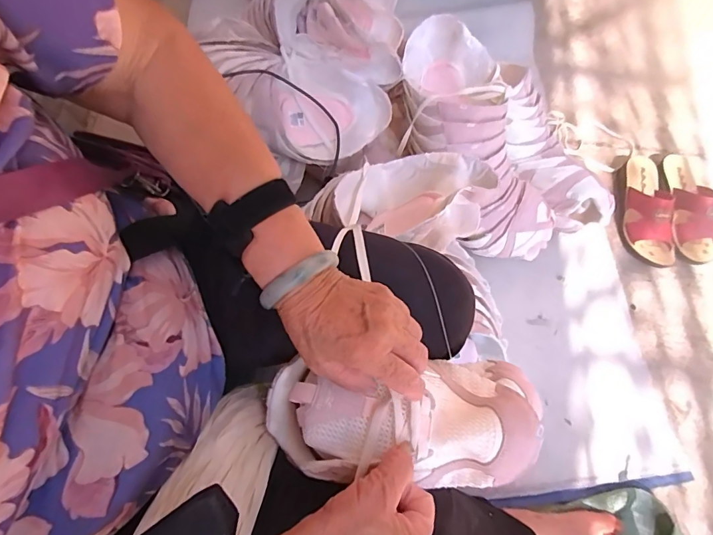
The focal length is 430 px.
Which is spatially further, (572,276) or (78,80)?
(572,276)

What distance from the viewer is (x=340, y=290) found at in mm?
312

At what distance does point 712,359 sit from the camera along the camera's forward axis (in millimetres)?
760

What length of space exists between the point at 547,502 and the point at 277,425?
0.536m

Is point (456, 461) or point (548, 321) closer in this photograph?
point (456, 461)

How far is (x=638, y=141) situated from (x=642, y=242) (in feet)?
0.870

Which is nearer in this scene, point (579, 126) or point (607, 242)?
point (607, 242)

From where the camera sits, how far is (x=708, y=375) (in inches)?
29.47

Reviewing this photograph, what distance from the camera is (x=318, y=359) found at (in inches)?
12.09

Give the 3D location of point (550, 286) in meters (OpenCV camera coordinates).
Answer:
(0.359, 0.034, 0.794)

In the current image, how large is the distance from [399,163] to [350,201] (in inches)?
3.30

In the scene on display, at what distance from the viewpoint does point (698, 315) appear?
79.4 cm

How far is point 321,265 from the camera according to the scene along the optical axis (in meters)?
0.303

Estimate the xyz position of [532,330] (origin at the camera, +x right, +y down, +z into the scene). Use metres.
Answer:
(0.315, 0.113, 0.767)

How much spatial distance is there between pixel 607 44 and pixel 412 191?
2.637ft

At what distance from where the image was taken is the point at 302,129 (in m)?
0.697

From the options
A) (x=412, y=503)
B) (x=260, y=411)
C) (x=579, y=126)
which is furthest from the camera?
(x=579, y=126)

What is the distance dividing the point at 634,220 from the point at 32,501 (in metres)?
0.927

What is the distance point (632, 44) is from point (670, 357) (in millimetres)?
748

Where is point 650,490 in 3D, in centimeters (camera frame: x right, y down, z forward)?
(46.9, 35.5, 68.4)

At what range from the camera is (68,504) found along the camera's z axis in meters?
0.257

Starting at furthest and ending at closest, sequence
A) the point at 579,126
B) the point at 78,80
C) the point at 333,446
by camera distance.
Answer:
1. the point at 579,126
2. the point at 333,446
3. the point at 78,80

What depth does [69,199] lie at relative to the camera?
8.96 inches
